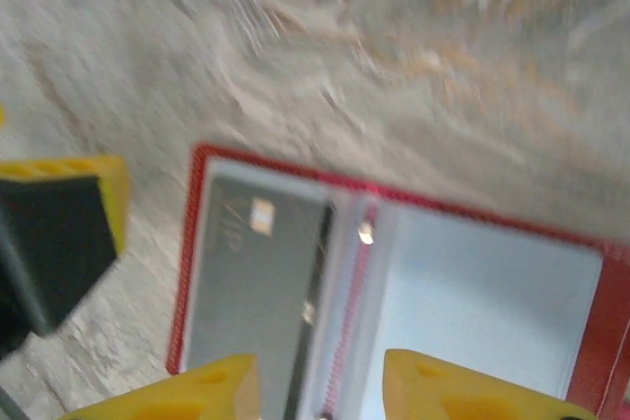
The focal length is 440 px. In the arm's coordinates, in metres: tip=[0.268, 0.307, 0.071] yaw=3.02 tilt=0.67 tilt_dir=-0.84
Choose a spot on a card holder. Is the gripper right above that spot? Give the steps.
Card holder: at (620, 324)
Where the gripper would land: (411, 311)
Gap right in the picture ≈ 0.056 m
Gap up in the picture ≈ 0.003 m
Picture right, in the arm's axes = (cos(yaw), sin(yaw)) = (cos(3.02), sin(3.02)) = (-0.993, 0.121)
Picture up, in the arm's axes = (-sin(yaw), cos(yaw)) = (-0.121, -0.993)
Move = gap right × picture right + gap up × picture up = 0.056 × (-0.993, 0.121) + 0.003 × (-0.121, -0.993) = (-0.056, 0.004) m
Target = tip + move = (0.268, 0.307) + (-0.056, 0.004) = (0.212, 0.311) m
Length of the move = √((-0.056)² + 0.004²) = 0.056 m
Lined up (within 0.02 m)? 0.056 ≥ 0.02, so no
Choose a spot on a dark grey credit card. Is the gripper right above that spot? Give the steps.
Dark grey credit card: at (250, 294)
Where the gripper would land: (411, 311)
Gap right in the picture ≈ -0.066 m
Gap up in the picture ≈ 0.000 m
Picture right, in the arm's axes = (cos(yaw), sin(yaw)) = (cos(3.02), sin(3.02)) = (-0.993, 0.121)
Picture up, in the arm's axes = (-sin(yaw), cos(yaw)) = (-0.121, -0.993)
Move = gap right × picture right + gap up × picture up = -0.066 × (-0.993, 0.121) + 0.000 × (-0.121, -0.993) = (0.066, -0.008) m
Target = tip + move = (0.268, 0.307) + (0.066, -0.008) = (0.334, 0.299) m
Length of the move = √(0.066² + (-0.008)²) = 0.066 m
Lined up (within 0.02 m)? 0.066 ≥ 0.02, so no
